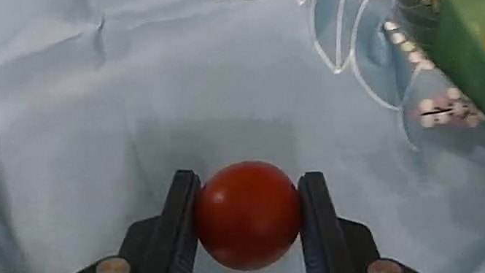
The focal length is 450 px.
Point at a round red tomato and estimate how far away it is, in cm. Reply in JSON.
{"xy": [248, 214], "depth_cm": 10.2}
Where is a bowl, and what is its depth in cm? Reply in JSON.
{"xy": [472, 34], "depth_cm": 23.0}
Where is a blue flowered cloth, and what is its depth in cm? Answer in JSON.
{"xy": [108, 5], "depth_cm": 28.8}
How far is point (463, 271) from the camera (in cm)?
19.9
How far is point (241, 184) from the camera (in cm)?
10.7
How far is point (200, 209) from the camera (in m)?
0.106
